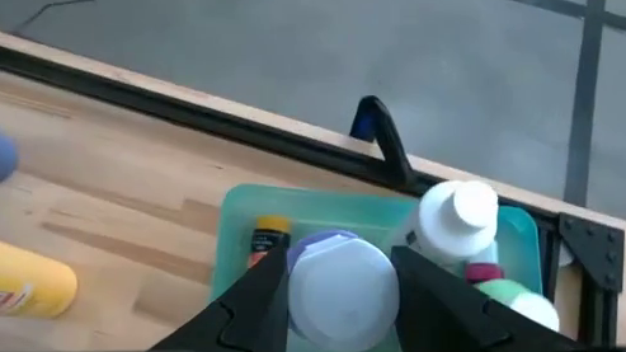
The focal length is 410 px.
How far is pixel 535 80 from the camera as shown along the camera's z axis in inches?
59.24

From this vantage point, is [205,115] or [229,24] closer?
[205,115]

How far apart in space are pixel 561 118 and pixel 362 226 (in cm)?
136.0

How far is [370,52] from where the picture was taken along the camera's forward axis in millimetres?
1510

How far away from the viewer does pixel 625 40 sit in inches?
63.26

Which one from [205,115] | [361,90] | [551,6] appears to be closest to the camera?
[205,115]

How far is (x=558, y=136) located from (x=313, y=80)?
862 millimetres

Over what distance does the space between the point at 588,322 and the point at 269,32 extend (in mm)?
1395

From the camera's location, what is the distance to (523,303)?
0.213m

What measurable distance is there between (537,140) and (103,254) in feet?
4.670

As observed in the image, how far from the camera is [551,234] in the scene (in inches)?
14.84

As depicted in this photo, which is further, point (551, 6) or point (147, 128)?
point (551, 6)

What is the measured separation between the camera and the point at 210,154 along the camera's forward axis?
1.349 feet

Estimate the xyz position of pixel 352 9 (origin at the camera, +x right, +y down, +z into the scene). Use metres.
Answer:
(0.148, -0.629, 1.583)

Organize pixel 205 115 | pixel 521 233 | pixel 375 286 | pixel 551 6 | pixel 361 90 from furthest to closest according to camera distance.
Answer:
pixel 551 6 → pixel 361 90 → pixel 205 115 → pixel 521 233 → pixel 375 286

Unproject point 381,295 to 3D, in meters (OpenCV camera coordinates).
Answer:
(0.016, 0.028, 0.096)

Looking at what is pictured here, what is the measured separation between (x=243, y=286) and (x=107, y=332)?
331 mm

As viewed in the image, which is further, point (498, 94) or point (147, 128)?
point (498, 94)

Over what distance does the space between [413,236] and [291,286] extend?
0.193m

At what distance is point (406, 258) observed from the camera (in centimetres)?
9.7

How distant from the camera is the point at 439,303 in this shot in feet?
0.238

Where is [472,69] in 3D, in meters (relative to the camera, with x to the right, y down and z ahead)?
(0.575, -0.384, 1.505)

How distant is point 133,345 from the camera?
0.342 meters
